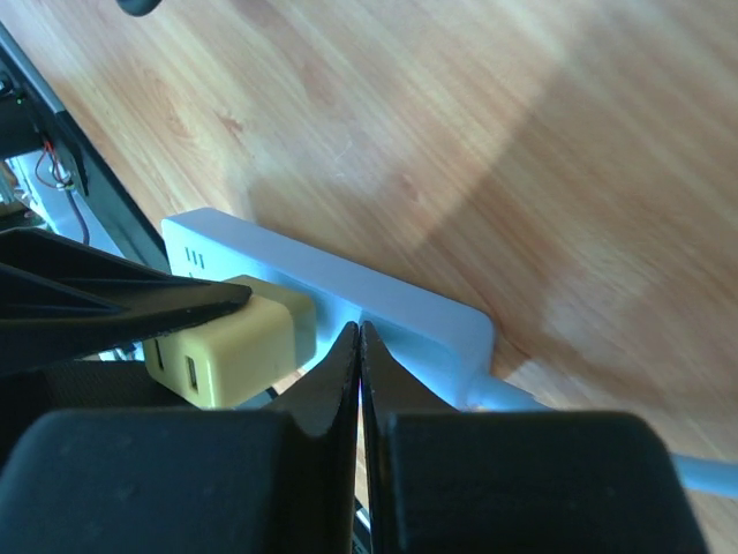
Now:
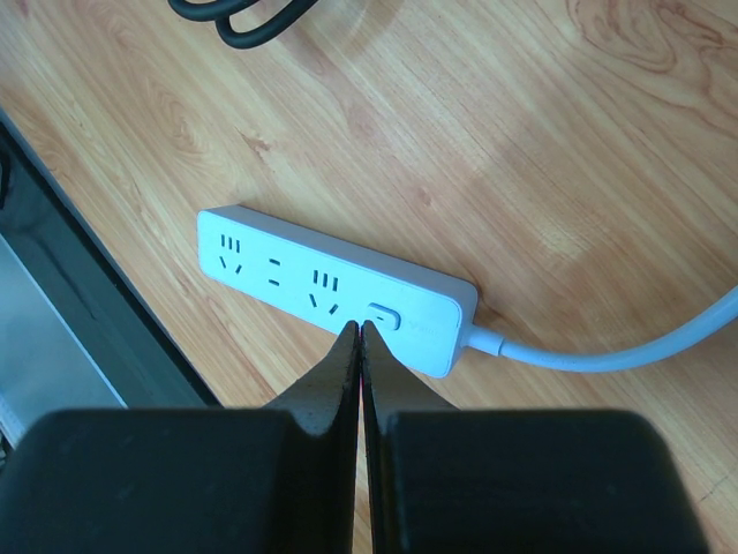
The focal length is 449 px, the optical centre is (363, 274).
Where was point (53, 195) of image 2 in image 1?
[115, 181]
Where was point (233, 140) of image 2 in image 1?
[211, 120]
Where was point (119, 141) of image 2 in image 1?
[134, 127]
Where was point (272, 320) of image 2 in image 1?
hidden
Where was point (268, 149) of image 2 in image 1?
[241, 130]
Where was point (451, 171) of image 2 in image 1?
[436, 151]
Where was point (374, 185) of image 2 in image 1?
[350, 172]
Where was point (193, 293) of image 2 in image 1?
hidden
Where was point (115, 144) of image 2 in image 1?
[133, 131]
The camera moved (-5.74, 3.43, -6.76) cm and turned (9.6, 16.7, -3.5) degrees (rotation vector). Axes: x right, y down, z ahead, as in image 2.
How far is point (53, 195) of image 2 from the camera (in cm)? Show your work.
In image 1: (115, 181)
Lens distortion: small
Without the rotation = (115, 181) rotated by (-9.6, -16.7, 3.5) degrees = (-79, 222)
Shift in x = -79 - 53 = -132 px
Pixels from centre = -79 - 363 = -442 px
Depth = (focal length * move right - pixels from centre * move ahead) / shift = (449 * (-5.74) - (-442) * (-6.76)) / (-132) = (-2577.26 - 2987.92) / (-132) = -5565.18 / (-132) = 42.2 cm
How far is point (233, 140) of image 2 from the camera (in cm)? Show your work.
In image 1: (211, 120)
Lens distortion: small
Without the rotation = (211, 120) rotated by (-9.6, -16.7, 3.5) degrees = (65, 170)
Shift in x = 65 - 233 = -168 px
Pixels from centre = 65 - 363 = -298 px
Depth = (focal length * move right - pixels from centre * move ahead) / shift = (449 * (-5.74) - (-298) * (-6.76)) / (-168) = (-2577.26 - 2014.48) / (-168) = -4591.74 / (-168) = 27.3 cm
